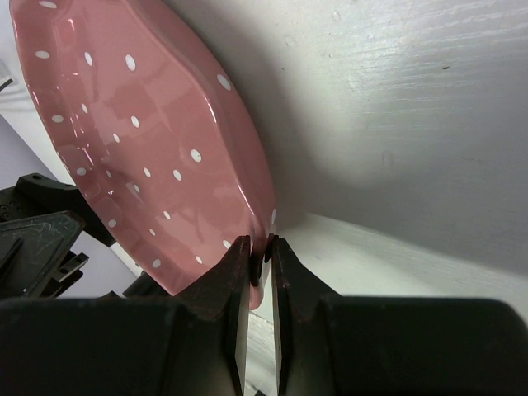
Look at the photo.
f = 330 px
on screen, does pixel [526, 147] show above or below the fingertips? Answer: above
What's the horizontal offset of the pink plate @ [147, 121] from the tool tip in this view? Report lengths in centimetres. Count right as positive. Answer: -5.9
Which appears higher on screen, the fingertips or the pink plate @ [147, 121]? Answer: the pink plate @ [147, 121]
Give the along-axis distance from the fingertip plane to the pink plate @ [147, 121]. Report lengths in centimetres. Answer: 5.5
